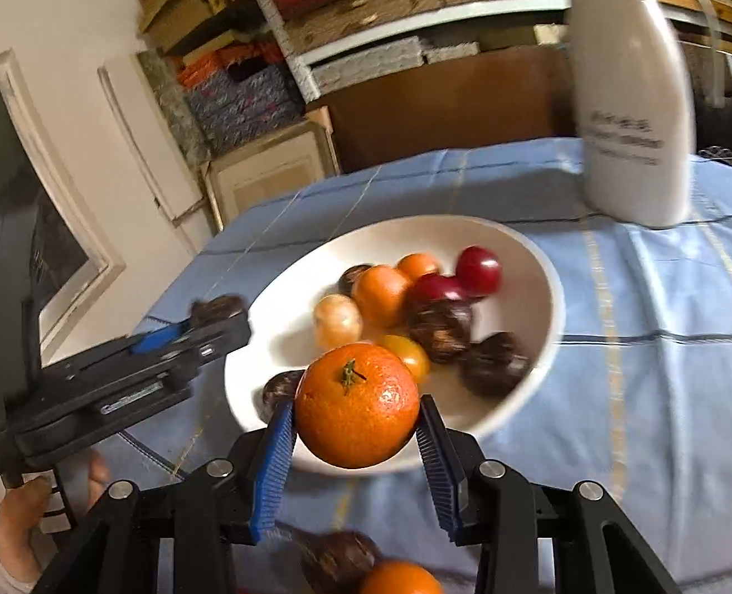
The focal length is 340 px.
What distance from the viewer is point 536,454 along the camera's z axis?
0.16 meters

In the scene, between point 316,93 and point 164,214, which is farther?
point 164,214

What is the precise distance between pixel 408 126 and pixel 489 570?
46.25 inches

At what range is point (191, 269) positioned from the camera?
21.60 inches

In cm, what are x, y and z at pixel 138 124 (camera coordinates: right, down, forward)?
(-93.8, -74.0, 106.9)

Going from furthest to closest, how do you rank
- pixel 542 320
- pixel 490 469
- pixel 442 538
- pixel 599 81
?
pixel 599 81
pixel 542 320
pixel 442 538
pixel 490 469

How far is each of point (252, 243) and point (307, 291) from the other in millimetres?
249

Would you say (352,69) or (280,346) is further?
(352,69)

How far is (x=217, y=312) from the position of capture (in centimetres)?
18.8

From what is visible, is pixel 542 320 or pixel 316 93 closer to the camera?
pixel 542 320

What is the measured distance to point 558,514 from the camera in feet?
0.20

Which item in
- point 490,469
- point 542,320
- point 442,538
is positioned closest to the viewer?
point 490,469

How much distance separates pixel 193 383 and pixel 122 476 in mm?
129

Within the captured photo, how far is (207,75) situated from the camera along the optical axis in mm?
1166

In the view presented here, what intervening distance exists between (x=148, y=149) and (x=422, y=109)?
1104mm

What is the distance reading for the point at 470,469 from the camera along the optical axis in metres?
0.08

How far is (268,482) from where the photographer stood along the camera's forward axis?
0.08m

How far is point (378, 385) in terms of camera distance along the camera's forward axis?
107 mm

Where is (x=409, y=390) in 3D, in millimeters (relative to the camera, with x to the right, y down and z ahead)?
(15, 31, 112)

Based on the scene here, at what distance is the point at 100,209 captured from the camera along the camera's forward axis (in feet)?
3.29

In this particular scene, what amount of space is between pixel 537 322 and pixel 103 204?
143.7 cm

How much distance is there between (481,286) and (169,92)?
163.6cm

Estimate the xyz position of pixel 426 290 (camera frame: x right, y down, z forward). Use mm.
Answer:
(41, -4, 227)
